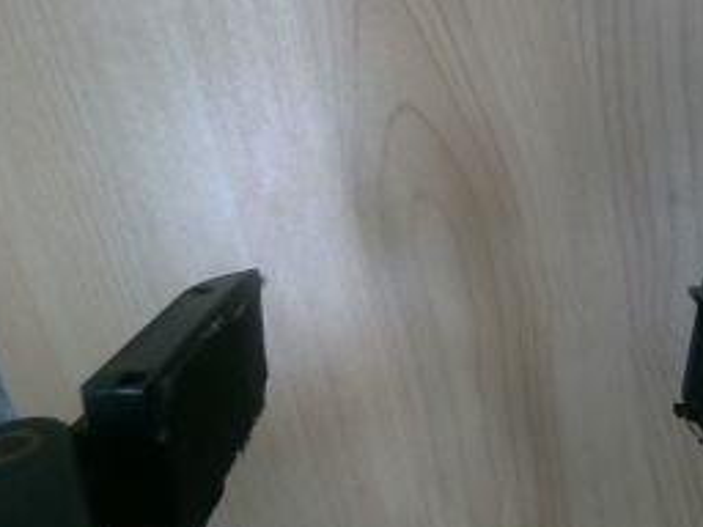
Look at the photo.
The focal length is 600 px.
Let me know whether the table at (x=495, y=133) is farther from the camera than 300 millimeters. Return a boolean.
False
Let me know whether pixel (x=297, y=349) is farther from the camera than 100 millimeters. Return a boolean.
True
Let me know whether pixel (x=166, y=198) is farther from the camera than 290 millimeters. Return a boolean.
False
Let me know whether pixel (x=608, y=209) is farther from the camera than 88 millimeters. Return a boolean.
True
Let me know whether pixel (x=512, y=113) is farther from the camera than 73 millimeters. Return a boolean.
True
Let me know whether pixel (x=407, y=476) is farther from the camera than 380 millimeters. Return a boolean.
False
